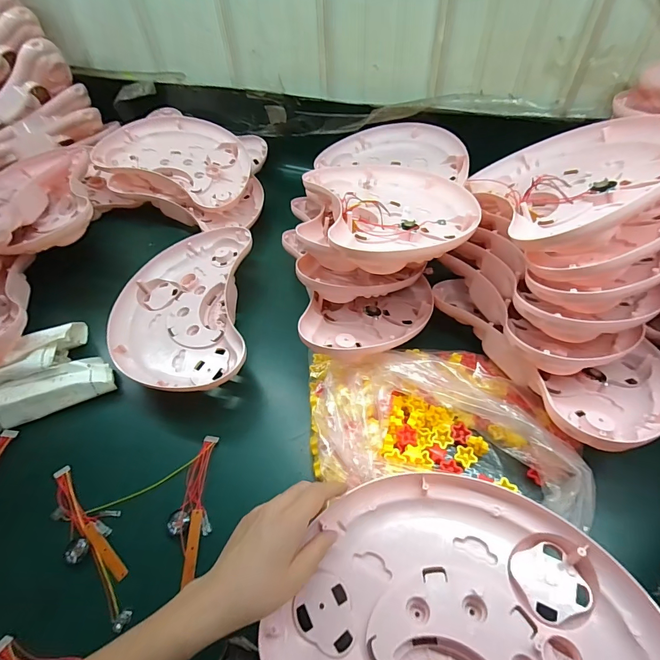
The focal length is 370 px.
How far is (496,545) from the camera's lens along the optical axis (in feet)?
1.21

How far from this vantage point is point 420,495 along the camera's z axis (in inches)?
15.65

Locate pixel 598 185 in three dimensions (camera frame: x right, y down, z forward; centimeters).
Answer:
(31.6, -17.0, 43.7)

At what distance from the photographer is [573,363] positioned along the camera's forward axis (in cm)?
43.2

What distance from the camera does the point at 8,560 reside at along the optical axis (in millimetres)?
436

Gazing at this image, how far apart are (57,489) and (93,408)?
114mm

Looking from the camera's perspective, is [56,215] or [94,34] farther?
[94,34]

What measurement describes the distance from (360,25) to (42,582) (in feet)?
3.19

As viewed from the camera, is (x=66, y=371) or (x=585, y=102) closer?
(x=66, y=371)

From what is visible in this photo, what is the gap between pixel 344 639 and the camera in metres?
0.33

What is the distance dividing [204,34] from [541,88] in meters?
0.70

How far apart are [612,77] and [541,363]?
1.742ft

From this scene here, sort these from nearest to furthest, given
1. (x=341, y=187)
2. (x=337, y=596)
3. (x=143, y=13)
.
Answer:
(x=337, y=596) → (x=341, y=187) → (x=143, y=13)

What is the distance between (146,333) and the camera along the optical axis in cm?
62.3

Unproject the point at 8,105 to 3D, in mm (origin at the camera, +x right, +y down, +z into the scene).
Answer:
(-743, -519, 858)

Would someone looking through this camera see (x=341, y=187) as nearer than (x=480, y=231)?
No

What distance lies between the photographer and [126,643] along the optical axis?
0.29m

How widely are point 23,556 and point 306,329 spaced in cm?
43.0

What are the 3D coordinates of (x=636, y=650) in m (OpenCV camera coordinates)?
(0.248, 0.260, 0.301)

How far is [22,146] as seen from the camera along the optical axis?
35.26 inches

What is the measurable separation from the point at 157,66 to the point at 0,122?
380 mm

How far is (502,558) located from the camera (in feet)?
1.19

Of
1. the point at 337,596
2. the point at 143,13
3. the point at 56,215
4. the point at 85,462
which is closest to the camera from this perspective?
the point at 337,596
